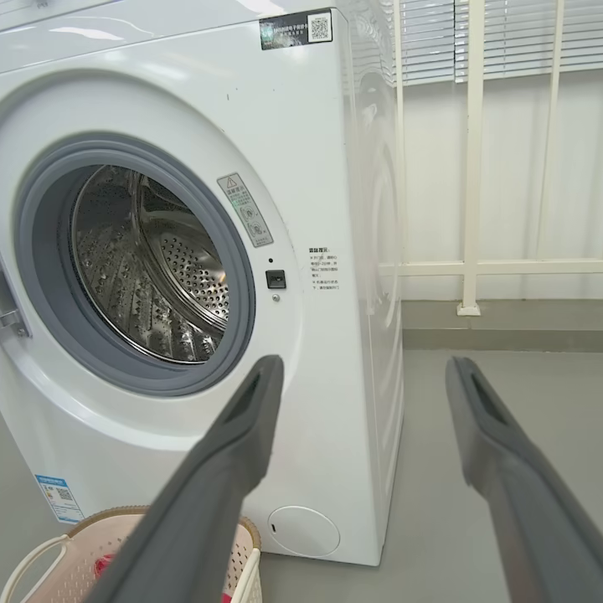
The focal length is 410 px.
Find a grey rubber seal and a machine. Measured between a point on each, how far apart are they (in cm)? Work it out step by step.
Grey rubber seal: at (148, 375), depth: about 57.1 cm
Machine: at (137, 239), depth: about 78.3 cm
Offset across the image: about 25.2 cm
Depth offset = 78.3 - 57.1 = 21.2 cm
Distance = sqrt(offset across the image^2 + depth offset^2) = sqrt(25.2^2 + 21.2^2) = 32.9 cm
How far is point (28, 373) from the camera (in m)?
0.574
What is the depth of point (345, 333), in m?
0.440
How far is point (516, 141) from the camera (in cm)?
112.8
